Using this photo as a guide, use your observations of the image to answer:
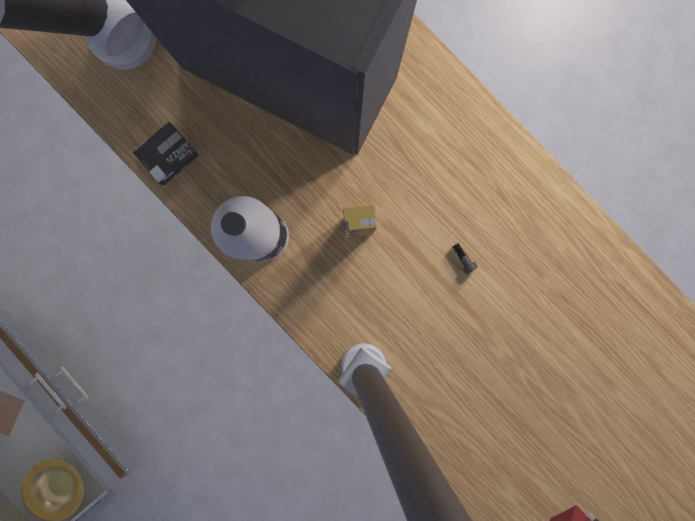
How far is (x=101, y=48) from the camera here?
40.42 inches

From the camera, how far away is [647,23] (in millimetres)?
2091

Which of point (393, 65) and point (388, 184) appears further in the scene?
point (388, 184)

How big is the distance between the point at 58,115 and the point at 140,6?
1417 millimetres

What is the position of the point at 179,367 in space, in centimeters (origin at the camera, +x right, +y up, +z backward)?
(-54.0, -34.5, -207.5)

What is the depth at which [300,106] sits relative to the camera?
955 millimetres

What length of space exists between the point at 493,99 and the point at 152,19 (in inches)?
22.99

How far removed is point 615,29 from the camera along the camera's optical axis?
2.091 meters

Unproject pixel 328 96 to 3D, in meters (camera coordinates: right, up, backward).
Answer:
(-0.024, 0.207, -0.814)

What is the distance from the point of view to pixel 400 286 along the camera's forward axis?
3.708ft

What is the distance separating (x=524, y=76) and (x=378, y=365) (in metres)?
1.423

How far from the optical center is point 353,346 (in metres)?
1.112

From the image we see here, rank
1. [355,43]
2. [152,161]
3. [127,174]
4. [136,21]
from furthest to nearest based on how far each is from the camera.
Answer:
[127,174] → [152,161] → [136,21] → [355,43]

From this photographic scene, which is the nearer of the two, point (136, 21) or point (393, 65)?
point (393, 65)

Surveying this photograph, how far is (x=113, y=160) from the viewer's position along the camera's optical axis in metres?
2.084

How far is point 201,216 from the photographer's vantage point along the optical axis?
3.713 ft

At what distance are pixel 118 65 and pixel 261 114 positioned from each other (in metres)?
0.255
